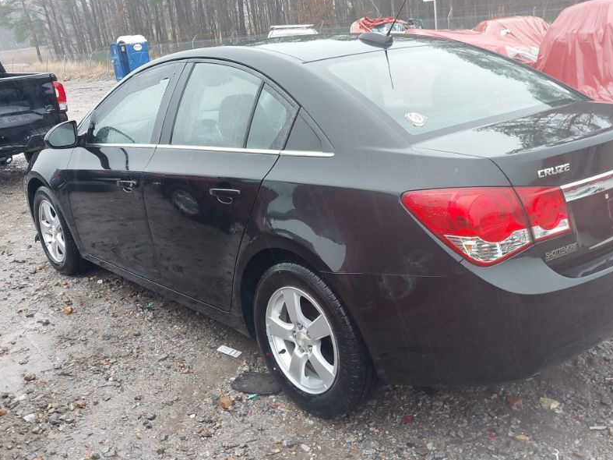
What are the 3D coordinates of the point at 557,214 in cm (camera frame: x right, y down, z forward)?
(90, -6, 227)

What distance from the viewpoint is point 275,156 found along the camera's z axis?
287 centimetres

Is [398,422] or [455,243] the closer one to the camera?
[455,243]

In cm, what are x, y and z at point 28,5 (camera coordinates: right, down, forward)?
(-2800, -2263, 6523)

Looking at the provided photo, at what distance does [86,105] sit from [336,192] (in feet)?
57.1

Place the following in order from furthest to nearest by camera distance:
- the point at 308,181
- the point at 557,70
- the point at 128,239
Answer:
the point at 557,70
the point at 128,239
the point at 308,181

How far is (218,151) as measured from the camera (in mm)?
3194

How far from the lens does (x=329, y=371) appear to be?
110 inches

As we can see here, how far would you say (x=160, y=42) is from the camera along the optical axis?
4782cm

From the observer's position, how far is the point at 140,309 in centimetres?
441

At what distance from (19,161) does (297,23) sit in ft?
96.6

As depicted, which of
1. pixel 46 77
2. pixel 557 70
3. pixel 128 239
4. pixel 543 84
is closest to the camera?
pixel 543 84

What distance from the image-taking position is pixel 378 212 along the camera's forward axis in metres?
2.38

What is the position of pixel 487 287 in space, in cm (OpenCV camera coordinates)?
(63, 20, 220)

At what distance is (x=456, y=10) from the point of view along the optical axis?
32641mm

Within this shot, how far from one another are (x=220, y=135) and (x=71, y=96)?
2173cm

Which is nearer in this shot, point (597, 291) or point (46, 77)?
point (597, 291)

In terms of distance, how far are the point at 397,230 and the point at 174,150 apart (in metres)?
1.62

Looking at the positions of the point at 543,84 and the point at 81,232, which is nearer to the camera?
the point at 543,84

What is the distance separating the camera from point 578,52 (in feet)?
37.0

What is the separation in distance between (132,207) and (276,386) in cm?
141

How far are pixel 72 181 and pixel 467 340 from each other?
125 inches

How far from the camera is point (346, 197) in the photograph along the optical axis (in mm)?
2491
